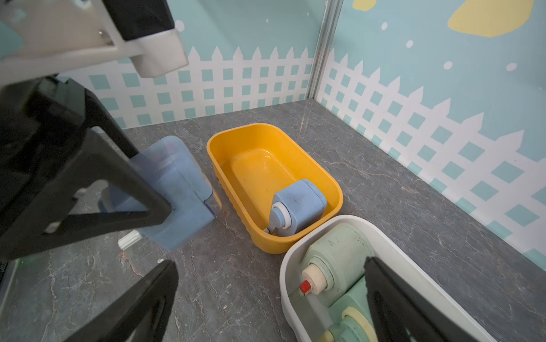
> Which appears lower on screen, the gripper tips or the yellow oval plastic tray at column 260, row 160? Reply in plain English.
The gripper tips are lower in the picture.
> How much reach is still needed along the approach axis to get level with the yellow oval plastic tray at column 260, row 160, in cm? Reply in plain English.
The remaining forward travel before the fingers are even with the yellow oval plastic tray at column 260, row 160 is 32.3 centimetres.
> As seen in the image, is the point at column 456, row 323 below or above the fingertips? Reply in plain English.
In the image, the point at column 456, row 323 is below the fingertips.
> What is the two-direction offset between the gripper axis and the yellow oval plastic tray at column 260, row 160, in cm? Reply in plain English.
The alignment correction needed for the yellow oval plastic tray at column 260, row 160 in the gripper's frame is 2.2 centimetres left and 9.3 centimetres down.
